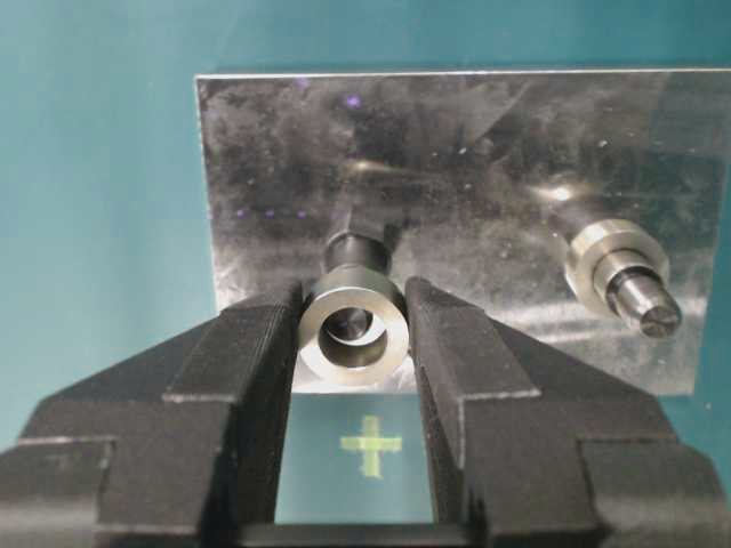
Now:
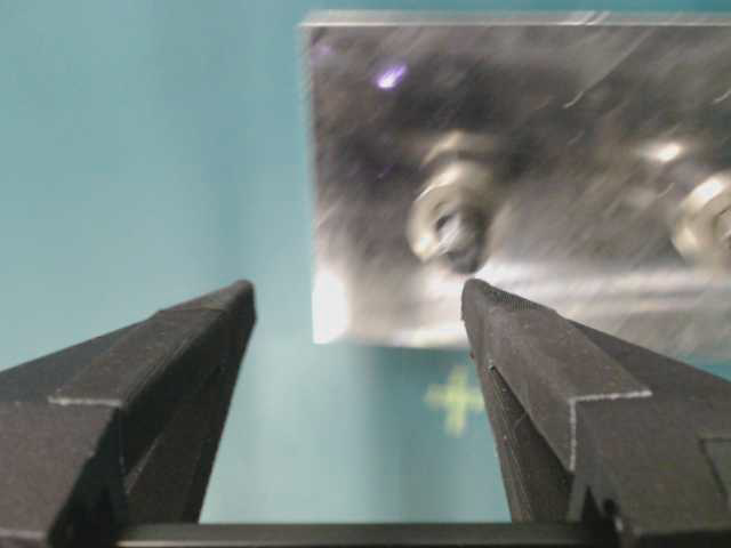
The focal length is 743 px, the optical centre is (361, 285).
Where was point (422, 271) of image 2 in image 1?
hidden
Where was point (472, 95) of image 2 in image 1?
[367, 144]
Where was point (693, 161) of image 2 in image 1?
[579, 206]
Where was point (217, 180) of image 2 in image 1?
[116, 233]
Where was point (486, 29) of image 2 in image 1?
[377, 80]
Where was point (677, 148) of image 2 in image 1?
[565, 193]
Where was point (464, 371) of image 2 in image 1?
[376, 415]
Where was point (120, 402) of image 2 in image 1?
on the gripper
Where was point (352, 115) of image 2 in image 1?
[249, 166]
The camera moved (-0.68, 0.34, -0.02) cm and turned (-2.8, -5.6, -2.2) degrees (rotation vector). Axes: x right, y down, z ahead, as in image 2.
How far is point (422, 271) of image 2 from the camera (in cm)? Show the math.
In image 1: hidden, so can't triangulate
Depth ≈ 22.8 cm
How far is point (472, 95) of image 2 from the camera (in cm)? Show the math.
In image 1: (367, 144)
Lens distortion: small
Without the rotation = (367, 144) rotated by (2.8, 5.6, 2.2) degrees = (447, 107)
Parallax in x = 447 - 472 = -25 px
Pixels from centre = 447 - 361 = 86 px
Depth = (focal length · move right - pixels from centre · move ahead) / parallax = (743 · (-0.68) - 86 · (-0.02)) / (-25) = (-505.24 - (-1.72)) / (-25) = -503.52 / (-25) = 20.1 cm
